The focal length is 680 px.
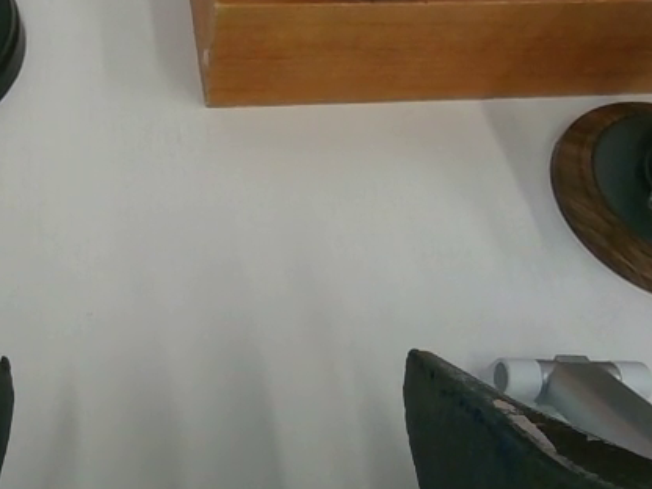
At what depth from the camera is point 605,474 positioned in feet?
0.285

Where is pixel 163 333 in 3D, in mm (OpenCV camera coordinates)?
(-53, 29, 215)

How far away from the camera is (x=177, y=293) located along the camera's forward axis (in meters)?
0.224

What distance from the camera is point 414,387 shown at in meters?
0.146

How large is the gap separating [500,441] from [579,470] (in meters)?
0.016

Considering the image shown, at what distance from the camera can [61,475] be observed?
184mm

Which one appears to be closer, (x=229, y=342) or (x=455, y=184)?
(x=229, y=342)

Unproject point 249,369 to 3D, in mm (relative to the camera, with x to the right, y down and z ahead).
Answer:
(-25, 40, 215)

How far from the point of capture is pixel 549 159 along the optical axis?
0.958 ft

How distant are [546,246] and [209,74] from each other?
0.463ft

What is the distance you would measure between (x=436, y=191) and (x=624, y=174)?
71 mm

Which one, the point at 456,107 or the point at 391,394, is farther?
the point at 456,107

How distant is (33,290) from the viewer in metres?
0.214

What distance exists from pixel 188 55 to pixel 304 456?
17.4 centimetres

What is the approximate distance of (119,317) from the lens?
0.215 m

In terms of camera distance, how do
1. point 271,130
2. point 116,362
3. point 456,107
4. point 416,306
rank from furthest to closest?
point 456,107 → point 271,130 → point 416,306 → point 116,362

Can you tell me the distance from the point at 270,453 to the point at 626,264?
0.148 metres

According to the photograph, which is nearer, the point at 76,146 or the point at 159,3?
the point at 76,146

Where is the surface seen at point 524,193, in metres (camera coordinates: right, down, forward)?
(0.075, -0.019, 0.279)

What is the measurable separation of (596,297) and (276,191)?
12.0 cm

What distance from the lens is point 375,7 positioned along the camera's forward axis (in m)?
0.247

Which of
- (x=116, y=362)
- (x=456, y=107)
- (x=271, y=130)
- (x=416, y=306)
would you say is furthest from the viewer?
(x=456, y=107)

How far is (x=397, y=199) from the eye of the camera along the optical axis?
0.265 m
